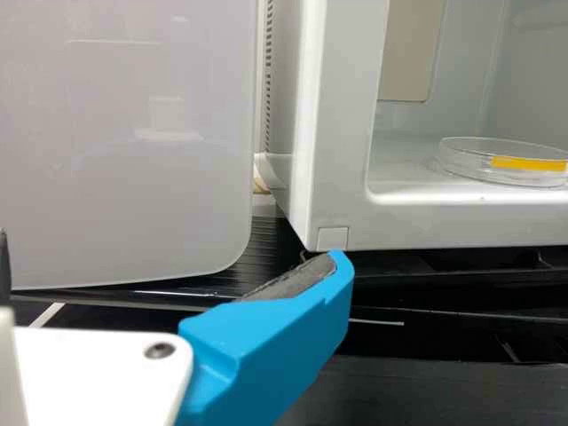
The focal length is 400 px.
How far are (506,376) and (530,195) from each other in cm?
11.4

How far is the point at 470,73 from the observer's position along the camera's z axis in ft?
1.57

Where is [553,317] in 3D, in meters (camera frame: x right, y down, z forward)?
(0.169, 0.066, 0.252)

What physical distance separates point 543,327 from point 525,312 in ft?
0.04

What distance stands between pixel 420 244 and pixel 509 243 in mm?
61

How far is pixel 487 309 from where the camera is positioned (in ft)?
0.83

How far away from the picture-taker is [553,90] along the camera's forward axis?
404 millimetres

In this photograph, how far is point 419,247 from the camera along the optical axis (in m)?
0.24

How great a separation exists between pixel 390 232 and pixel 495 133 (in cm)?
34.0

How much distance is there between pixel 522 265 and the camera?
272mm

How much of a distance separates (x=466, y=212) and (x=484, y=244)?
27 mm

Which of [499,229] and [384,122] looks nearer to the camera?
[499,229]

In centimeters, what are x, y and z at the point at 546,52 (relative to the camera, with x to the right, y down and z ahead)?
(27.1, -16.5, 41.3)

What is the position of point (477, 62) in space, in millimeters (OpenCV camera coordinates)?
(229, -176, 474)

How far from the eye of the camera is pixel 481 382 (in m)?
0.20

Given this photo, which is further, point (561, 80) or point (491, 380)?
point (561, 80)

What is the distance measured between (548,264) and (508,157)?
0.249ft

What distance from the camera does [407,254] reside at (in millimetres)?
259

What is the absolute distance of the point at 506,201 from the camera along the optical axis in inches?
9.72

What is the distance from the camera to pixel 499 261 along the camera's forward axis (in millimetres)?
271

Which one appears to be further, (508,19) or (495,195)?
(508,19)
